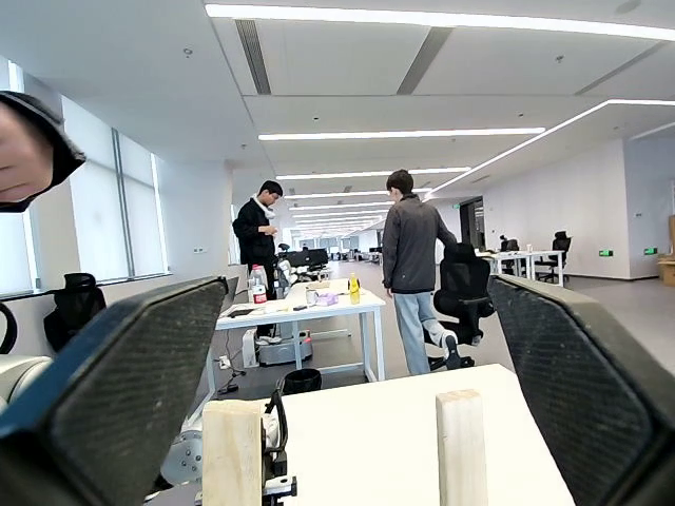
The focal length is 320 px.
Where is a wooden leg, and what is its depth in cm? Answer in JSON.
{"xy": [462, 474], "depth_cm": 26.2}
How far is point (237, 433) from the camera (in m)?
0.25
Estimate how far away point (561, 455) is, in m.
0.07
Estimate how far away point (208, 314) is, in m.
0.09
